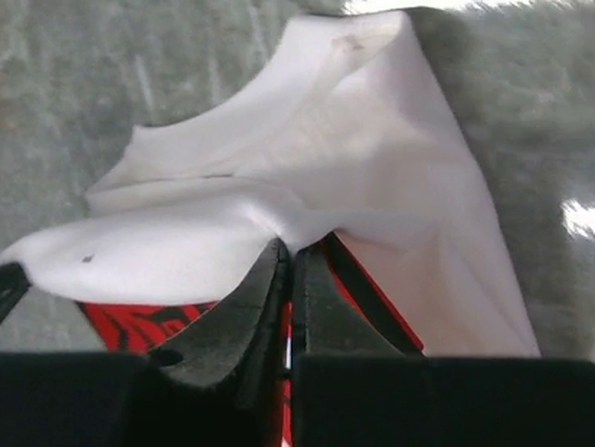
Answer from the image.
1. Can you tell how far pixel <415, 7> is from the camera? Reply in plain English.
About 19.7 cm.
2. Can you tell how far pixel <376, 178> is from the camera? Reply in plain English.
About 21.2 cm.
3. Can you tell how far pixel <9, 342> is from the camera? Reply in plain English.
About 69.0 cm.
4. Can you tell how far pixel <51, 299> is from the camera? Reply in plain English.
About 54.2 cm.
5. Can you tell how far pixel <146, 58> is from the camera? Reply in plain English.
About 31.1 cm.
